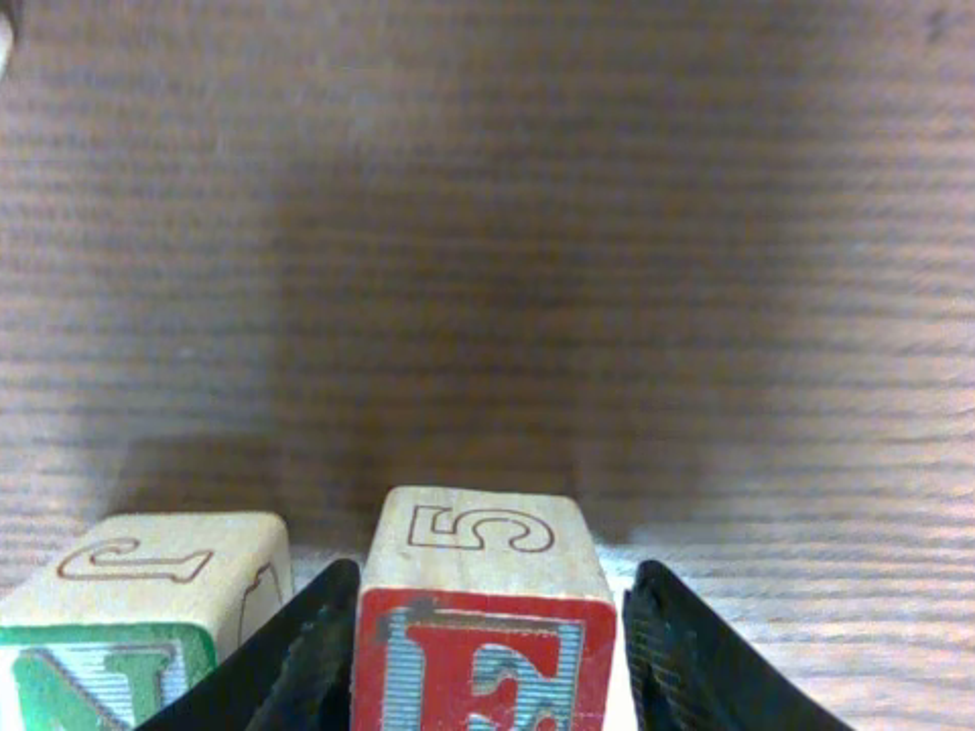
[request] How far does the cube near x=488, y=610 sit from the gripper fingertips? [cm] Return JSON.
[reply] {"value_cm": 2.1}
